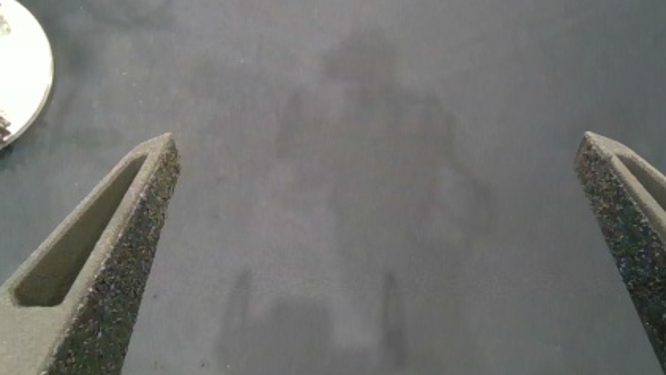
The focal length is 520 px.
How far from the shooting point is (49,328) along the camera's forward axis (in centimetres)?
7.4

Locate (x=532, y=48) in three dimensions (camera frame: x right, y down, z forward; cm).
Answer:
(16.6, -11.6, 42.6)

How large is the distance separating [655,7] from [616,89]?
0.297ft

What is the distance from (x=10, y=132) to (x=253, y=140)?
17.7 cm

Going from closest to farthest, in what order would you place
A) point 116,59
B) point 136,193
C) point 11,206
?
point 136,193 < point 11,206 < point 116,59

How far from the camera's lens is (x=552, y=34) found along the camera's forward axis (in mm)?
430

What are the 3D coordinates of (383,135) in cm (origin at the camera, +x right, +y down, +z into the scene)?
(3.9, -4.1, 40.1)

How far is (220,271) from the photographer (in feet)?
1.224

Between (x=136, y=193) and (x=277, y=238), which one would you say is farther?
(x=277, y=238)

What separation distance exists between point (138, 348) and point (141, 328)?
0.014 metres

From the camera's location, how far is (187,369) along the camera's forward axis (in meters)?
0.360

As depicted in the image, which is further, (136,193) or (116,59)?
(116,59)

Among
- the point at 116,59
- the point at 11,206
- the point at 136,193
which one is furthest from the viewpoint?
the point at 116,59

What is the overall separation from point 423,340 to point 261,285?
124 millimetres

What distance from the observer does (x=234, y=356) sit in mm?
364

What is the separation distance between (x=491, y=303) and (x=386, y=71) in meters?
0.195

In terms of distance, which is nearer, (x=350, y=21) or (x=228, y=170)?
(x=228, y=170)

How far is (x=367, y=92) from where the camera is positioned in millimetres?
406

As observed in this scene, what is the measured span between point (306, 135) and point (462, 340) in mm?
193

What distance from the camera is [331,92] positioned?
15.87 inches

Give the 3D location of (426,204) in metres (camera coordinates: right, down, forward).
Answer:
(0.071, 0.013, 0.395)

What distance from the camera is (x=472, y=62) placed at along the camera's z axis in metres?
0.418

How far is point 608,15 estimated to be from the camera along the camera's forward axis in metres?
0.438
